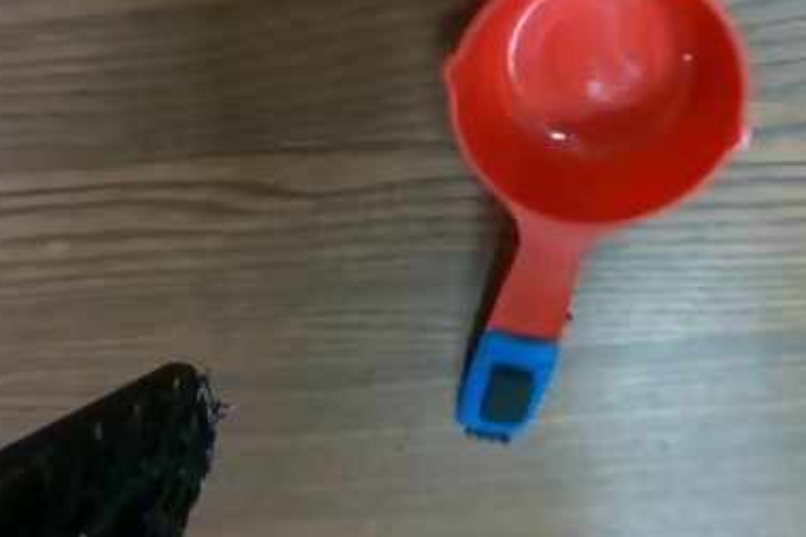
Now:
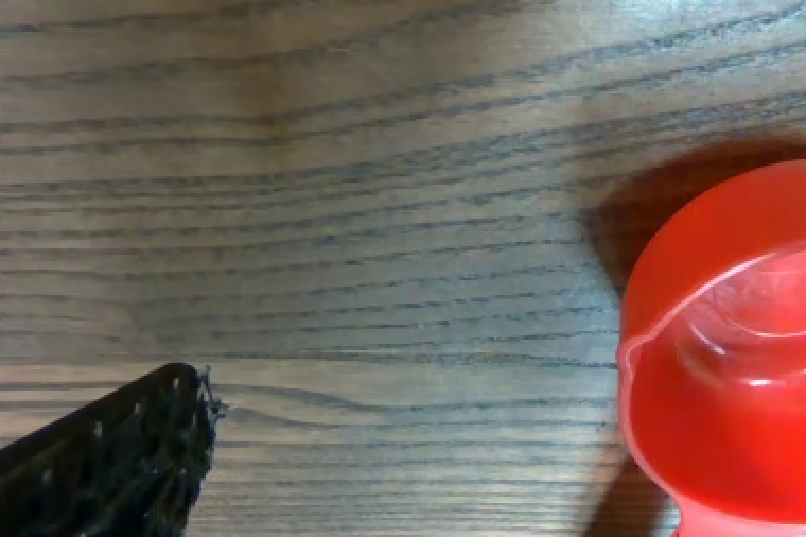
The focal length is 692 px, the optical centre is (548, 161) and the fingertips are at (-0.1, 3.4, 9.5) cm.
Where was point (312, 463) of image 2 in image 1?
[263, 247]
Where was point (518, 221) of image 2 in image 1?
[396, 30]
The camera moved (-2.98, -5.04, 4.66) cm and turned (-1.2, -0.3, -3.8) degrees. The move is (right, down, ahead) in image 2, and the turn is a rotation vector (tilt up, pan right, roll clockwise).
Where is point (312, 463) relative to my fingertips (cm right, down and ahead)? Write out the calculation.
Same point in image 1: (263, 247)
Lens distortion: small
Without the rotation = (263, 247) rotated by (1.2, 0.3, 3.8) degrees = (263, 213)
Shift in y = 213 - 463 = -250 px
Pixels from centre = 213 - 161 = 52 px
Depth = (focal length · move down - pixels from centre · move ahead) / shift = (692 · (-5.04) - 52 · 4.66) / (-250) = (-3487.68 - 242.32) / (-250) = -3730 / (-250) = 14.9 cm
Right of the camera = (x - centre x) · depth / focal length = (312 - 548) · 14.9 / 692 = -5.1 cm
Down from the camera = (y - centre y) · depth / focal length = (463 - 161) · 14.9 / 692 = 6.5 cm
From the fingertips = (right, down, depth) - fingertips = (-5.1, 6.5, 14.9) - (-0.1, 3.4, 9.5) = (-5.0, 3.1, 5.4) cm
Is that point where the fingertips would close? no
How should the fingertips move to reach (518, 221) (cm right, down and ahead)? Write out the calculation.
Same point in image 1: (396, 30)
Lens distortion: small
Without the rotation = (396, 30) rotated by (1.2, 0.3, 3.8) degrees = (409, 5)
Shift in y = 5 - 221 = -216 px
Pixels from centre = 5 - 161 = -156 px
Depth = (focal length · move down - pixels from centre · move ahead) / shift = (692 · (-5.04) - (-156) · 4.66) / (-216) = (-3487.68 - (-726.96)) / (-216) = -2760.72 / (-216) = 12.8 cm
Right of the camera = (x - centre x) · depth / focal length = (518 - 548) · 12.8 / 692 = -0.6 cm
Down from the camera = (y - centre y) · depth / focal length = (221 - 161) · 12.8 / 692 = 1.1 cm
From the fingertips = (right, down, depth) - fingertips = (-0.6, 1.1, 12.8) - (-0.1, 3.4, 9.5) = (-0.5, -2.3, 3.3) cm
Is that point where the fingertips would close? no
